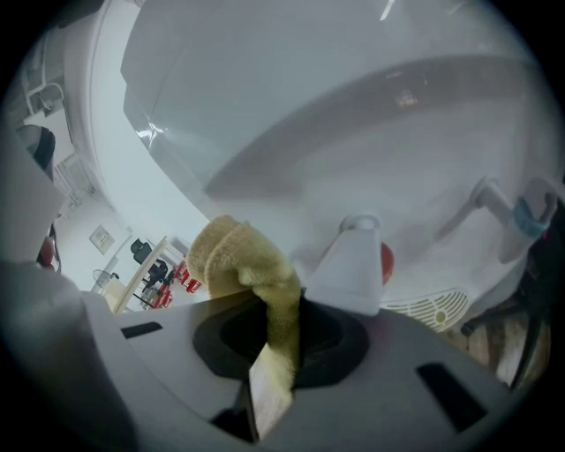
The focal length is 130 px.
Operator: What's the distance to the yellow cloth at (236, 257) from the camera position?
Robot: 81 millimetres.
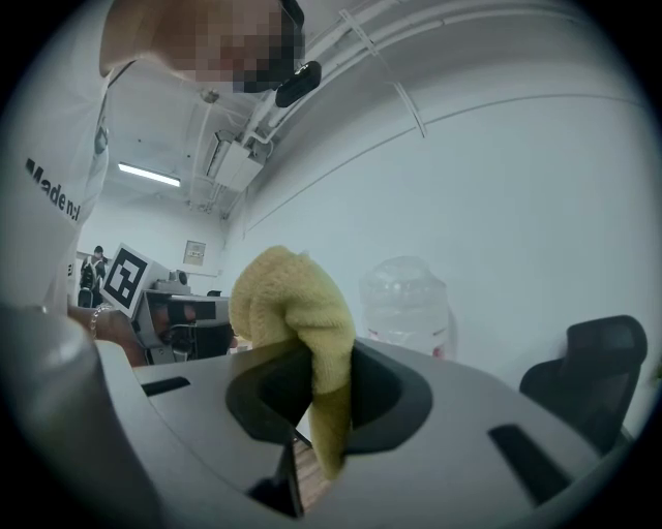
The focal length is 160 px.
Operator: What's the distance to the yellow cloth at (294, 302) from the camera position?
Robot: 85 millimetres.
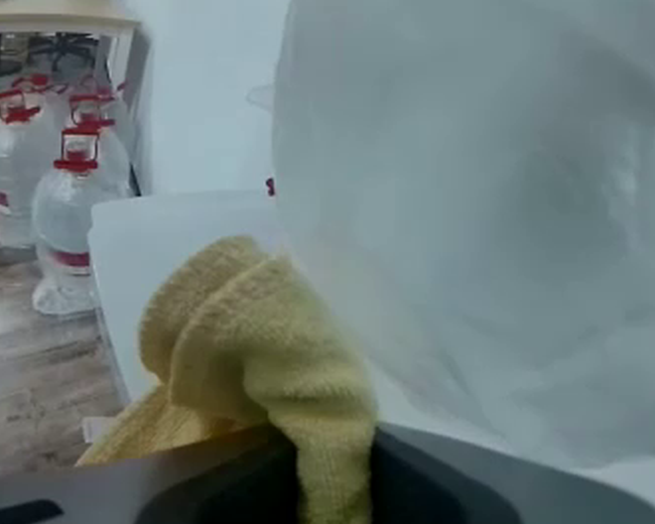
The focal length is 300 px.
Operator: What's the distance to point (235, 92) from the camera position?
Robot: 538 millimetres.
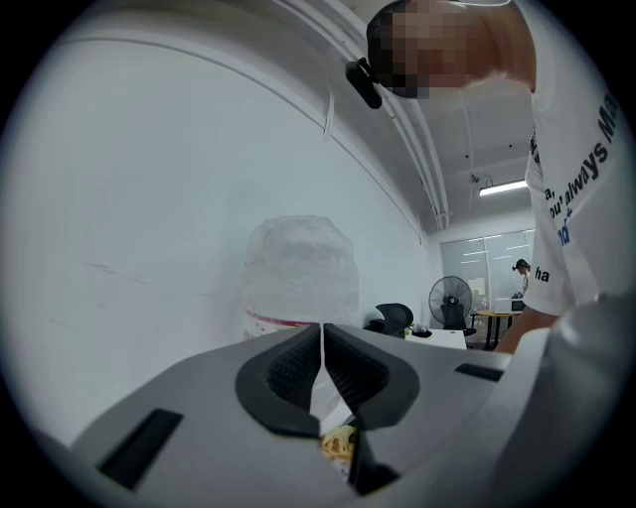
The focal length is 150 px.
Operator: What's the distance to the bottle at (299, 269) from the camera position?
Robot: 238 millimetres.
